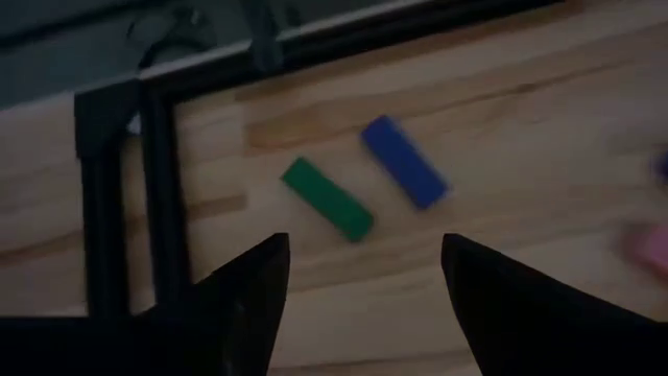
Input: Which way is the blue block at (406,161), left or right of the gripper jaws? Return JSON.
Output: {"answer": "right"}
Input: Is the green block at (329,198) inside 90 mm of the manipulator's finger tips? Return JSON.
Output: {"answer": false}
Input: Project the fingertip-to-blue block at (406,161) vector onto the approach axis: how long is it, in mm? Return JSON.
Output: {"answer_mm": 149}
